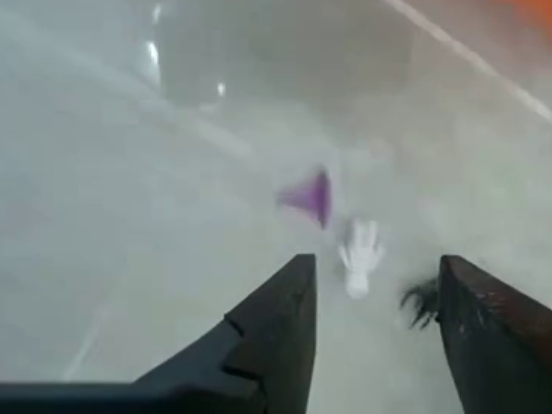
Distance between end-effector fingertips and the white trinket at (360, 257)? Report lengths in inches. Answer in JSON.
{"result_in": 4.8}
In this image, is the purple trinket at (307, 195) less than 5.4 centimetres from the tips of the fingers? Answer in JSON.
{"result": false}
